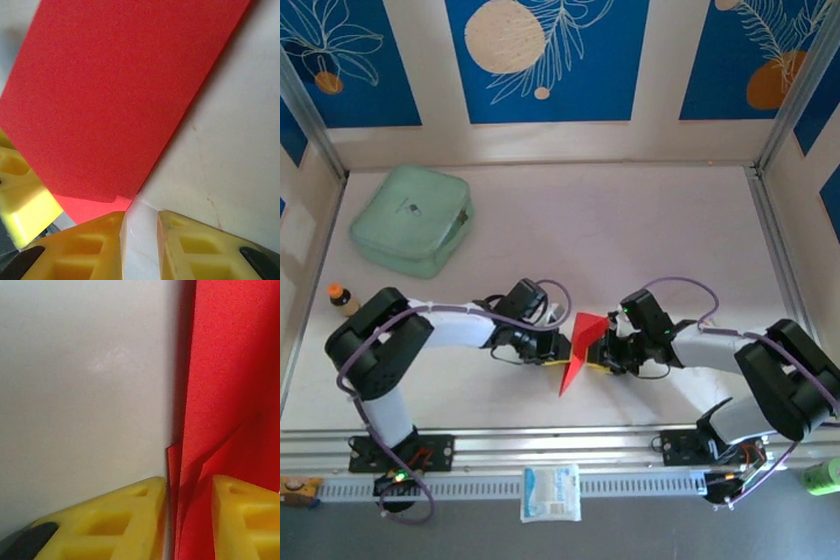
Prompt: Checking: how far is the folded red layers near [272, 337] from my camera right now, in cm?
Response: Approximately 10.0 cm

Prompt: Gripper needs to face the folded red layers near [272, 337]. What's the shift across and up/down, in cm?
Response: 2.9 cm right and 4.2 cm up

